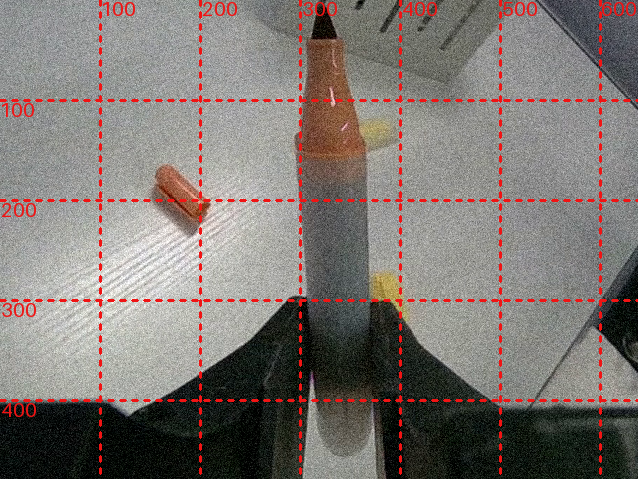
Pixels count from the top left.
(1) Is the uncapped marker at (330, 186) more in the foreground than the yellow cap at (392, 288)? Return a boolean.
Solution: True
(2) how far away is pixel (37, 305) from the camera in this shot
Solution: 13.3 in.
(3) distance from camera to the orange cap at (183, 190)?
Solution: 15.1 in.
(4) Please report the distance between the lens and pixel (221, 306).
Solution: 14.8 in.
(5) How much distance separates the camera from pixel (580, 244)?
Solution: 20.8 in.
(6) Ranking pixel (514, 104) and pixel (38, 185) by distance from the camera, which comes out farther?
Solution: Pixel (514, 104).
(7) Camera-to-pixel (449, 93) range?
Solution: 21.9 in.
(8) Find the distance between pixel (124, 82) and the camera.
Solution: 16.9 in.
